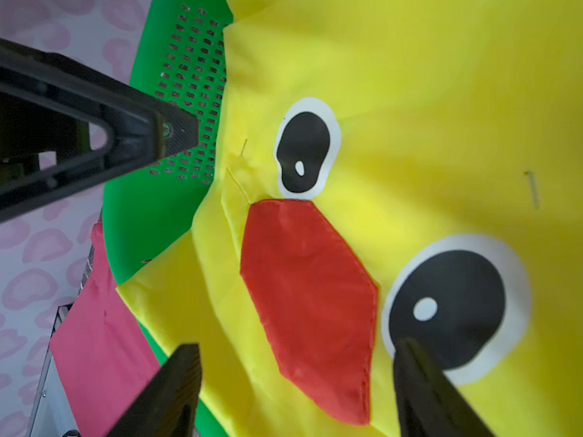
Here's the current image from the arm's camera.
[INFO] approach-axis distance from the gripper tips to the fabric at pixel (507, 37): 6 centimetres
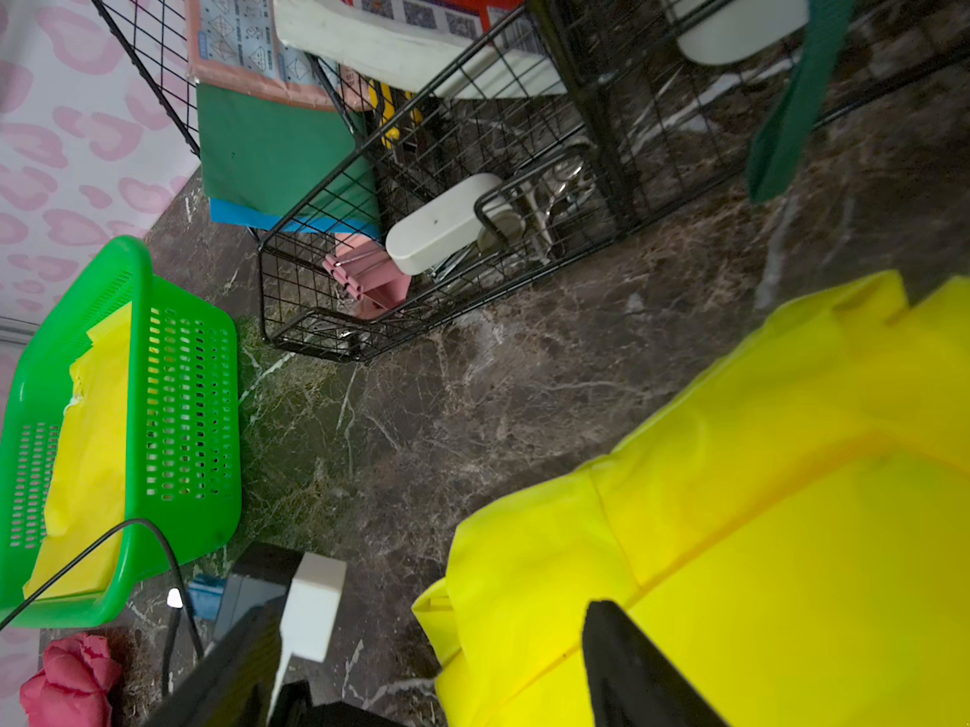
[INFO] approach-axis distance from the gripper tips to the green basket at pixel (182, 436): 20 centimetres
